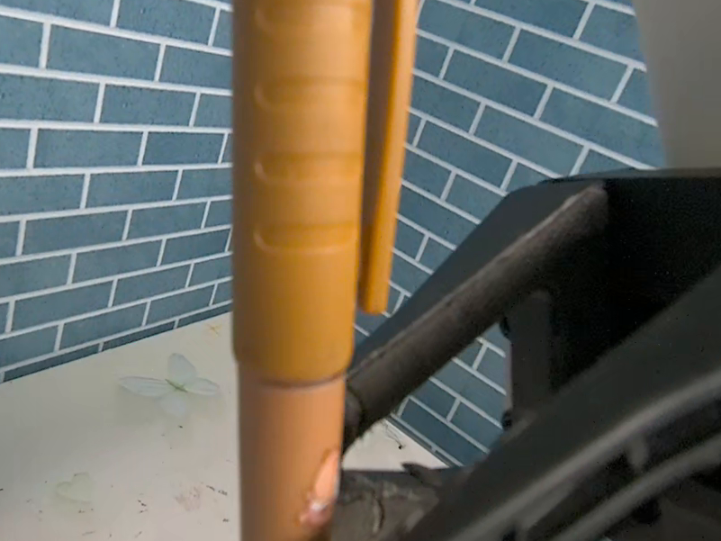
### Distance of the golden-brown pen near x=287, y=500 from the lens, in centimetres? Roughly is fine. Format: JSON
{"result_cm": 7}

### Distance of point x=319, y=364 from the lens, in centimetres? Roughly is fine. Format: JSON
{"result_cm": 6}

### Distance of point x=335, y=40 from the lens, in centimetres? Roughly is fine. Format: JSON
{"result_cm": 6}

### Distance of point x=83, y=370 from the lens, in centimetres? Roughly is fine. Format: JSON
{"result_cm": 62}

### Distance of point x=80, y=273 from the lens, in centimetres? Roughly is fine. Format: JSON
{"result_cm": 59}

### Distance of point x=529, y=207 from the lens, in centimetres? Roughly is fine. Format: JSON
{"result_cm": 12}

